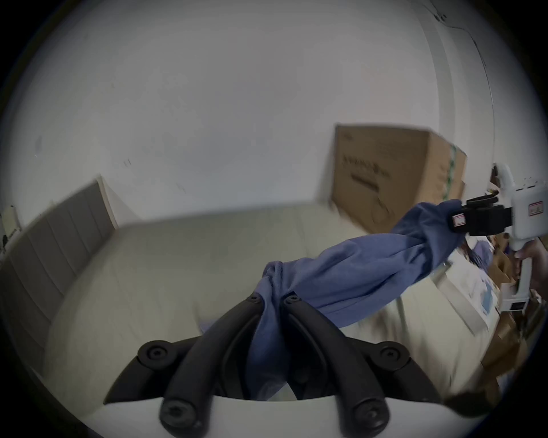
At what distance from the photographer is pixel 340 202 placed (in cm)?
91.7

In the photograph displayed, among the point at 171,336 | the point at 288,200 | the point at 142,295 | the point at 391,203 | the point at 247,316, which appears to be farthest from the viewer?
the point at 288,200

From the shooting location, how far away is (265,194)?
3.107ft

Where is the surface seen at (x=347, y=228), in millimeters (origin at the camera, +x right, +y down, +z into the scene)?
(340, 41, 702)

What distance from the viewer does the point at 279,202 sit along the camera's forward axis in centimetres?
98.8

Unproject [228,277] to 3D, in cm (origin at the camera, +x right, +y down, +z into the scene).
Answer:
(-13.9, 17.7, 46.4)

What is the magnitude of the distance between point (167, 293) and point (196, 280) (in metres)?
0.10

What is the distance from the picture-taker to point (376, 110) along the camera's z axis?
0.81 m

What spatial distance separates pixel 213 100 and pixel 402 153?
877 millimetres

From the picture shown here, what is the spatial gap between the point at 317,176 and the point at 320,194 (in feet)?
0.39

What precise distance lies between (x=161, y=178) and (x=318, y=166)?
92.6 centimetres

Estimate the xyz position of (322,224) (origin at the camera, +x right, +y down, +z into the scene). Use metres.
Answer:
(0.229, 0.022, 0.741)

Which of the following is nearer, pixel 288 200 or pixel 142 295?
pixel 142 295

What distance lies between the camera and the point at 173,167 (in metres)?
0.75

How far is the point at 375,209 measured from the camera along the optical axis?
629 mm

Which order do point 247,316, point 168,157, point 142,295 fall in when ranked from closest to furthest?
1. point 247,316
2. point 142,295
3. point 168,157

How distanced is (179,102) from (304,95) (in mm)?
670

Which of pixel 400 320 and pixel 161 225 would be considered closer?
pixel 400 320

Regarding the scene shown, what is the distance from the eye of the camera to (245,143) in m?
0.79

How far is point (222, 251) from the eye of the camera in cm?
57.5

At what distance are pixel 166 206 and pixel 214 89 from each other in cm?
70.5

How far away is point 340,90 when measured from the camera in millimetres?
716

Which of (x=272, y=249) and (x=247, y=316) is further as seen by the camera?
(x=272, y=249)
